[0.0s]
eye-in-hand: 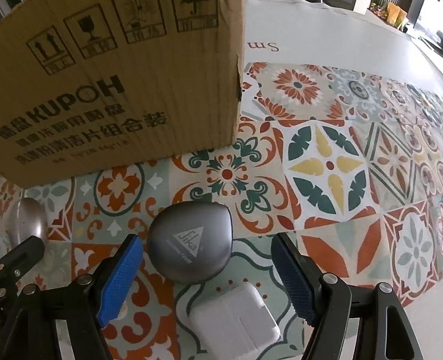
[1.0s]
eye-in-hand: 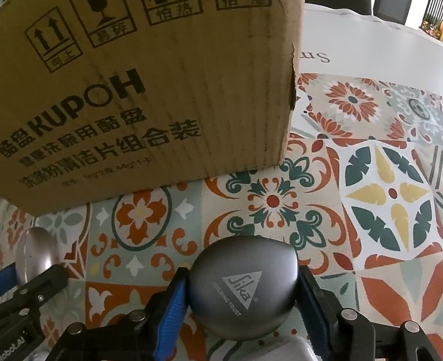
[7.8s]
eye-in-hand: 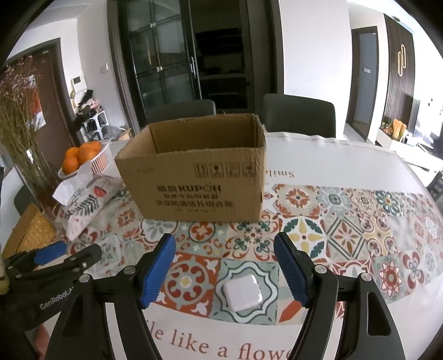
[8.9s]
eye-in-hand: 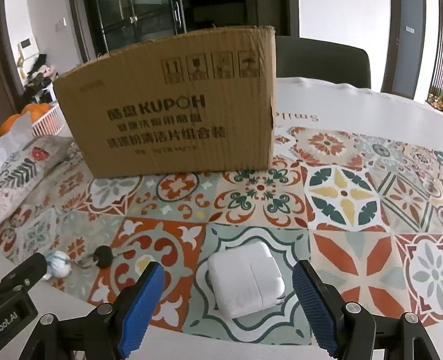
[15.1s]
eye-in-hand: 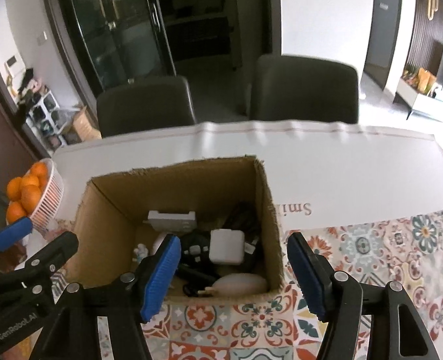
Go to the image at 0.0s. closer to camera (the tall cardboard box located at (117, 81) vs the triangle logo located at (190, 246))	The tall cardboard box
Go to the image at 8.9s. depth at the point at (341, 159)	250 mm
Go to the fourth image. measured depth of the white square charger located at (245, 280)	125 mm
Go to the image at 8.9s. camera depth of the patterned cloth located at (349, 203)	196 mm
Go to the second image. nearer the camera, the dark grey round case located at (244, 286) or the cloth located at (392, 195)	The dark grey round case
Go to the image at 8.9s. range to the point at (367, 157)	252 mm
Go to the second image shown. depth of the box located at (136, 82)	79 mm
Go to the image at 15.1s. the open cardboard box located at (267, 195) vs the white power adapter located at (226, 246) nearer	The open cardboard box
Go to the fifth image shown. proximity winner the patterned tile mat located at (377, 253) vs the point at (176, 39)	The patterned tile mat located at (377, 253)
